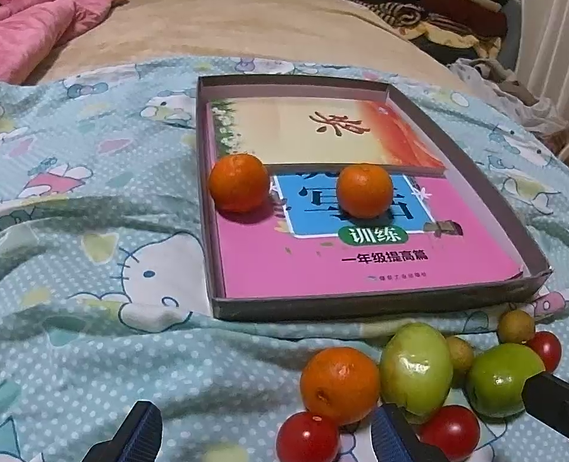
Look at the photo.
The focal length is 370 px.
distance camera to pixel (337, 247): 9 inches
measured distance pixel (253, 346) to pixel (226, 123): 9 inches
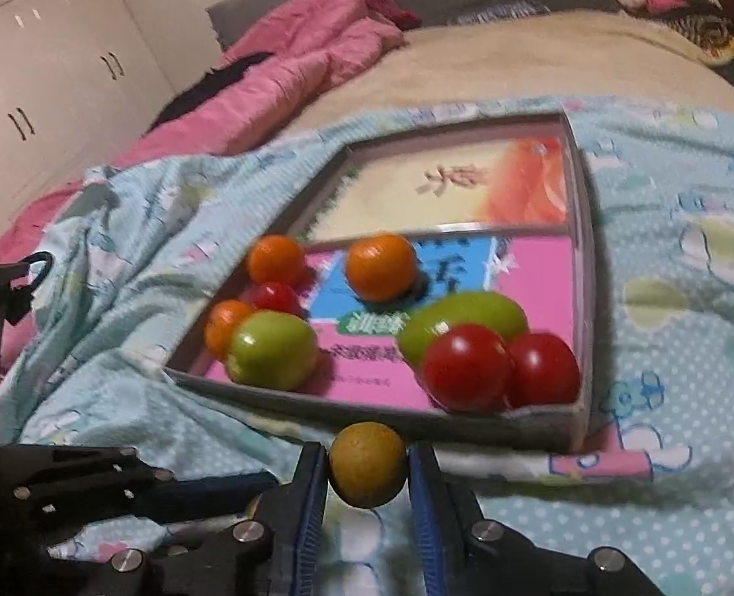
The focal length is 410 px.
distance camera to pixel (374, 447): 4 inches
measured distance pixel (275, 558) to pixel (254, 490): 4 inches
